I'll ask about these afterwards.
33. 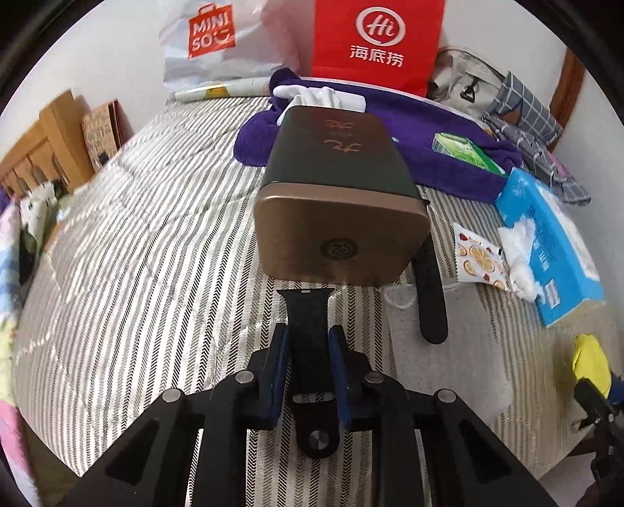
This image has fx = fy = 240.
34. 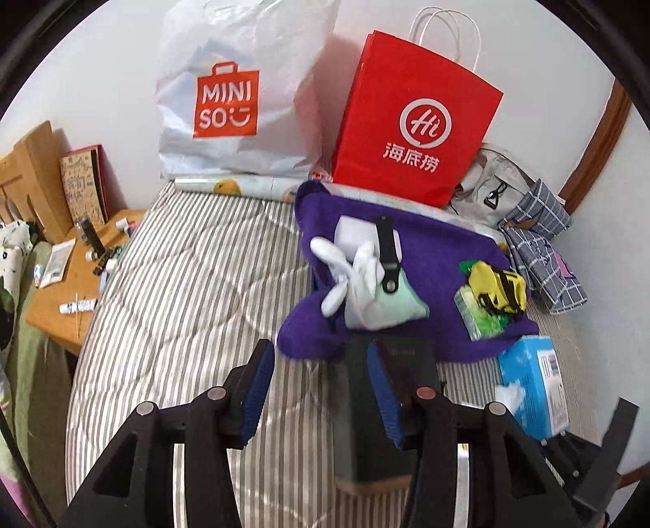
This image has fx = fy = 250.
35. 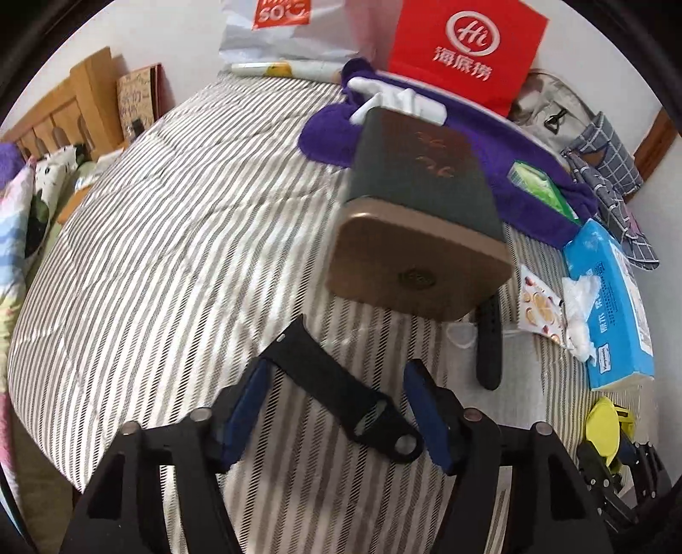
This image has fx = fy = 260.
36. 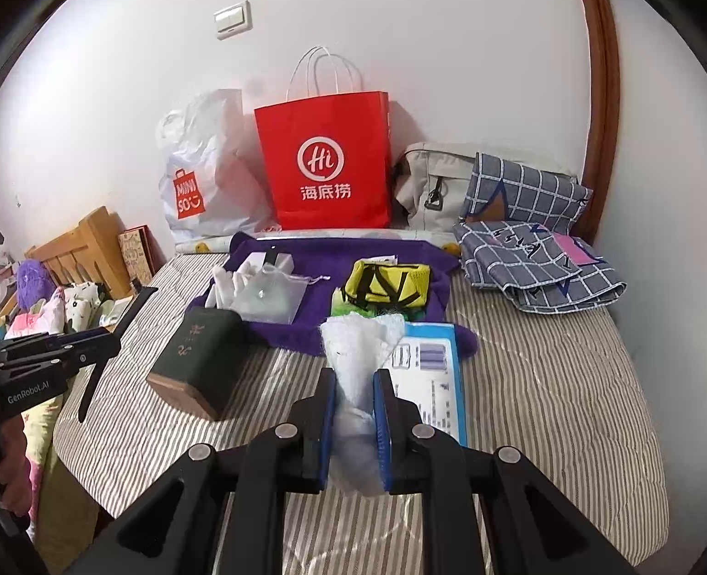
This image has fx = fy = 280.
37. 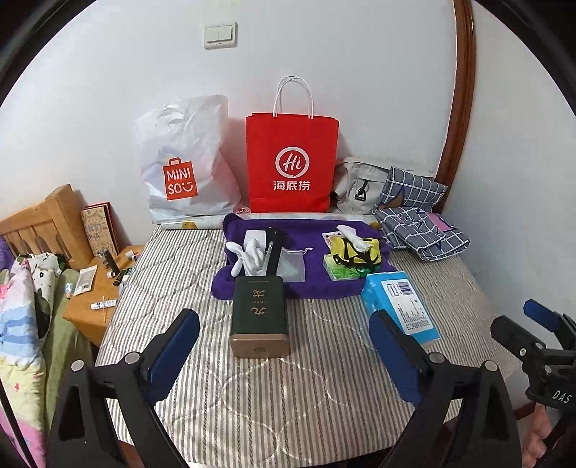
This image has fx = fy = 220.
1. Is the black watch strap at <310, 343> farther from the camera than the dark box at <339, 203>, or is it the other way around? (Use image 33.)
black watch strap
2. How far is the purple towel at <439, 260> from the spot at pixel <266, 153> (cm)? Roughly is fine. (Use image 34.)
29
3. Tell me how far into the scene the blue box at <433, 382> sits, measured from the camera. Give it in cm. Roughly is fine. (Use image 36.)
22
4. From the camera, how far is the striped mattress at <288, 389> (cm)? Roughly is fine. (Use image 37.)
28
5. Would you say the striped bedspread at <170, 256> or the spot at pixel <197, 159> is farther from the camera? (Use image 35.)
spot at pixel <197, 159>
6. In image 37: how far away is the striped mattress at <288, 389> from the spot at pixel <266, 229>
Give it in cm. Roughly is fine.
32
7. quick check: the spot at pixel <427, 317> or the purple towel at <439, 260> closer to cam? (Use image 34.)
spot at pixel <427, 317>
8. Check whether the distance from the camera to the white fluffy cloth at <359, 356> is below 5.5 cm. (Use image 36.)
No.
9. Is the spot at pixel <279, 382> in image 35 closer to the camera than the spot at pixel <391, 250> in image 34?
Yes.
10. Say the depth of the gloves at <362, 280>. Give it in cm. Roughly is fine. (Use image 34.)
22
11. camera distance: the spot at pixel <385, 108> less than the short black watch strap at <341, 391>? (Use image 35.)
No.
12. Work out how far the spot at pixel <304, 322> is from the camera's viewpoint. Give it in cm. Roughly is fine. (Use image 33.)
13
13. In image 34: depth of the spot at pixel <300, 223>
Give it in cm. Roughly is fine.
30
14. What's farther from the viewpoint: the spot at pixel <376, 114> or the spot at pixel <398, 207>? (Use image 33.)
spot at pixel <376, 114>
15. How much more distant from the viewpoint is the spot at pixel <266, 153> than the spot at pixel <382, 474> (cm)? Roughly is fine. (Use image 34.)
17
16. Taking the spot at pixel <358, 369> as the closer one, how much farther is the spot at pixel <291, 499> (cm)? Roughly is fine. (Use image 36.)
8
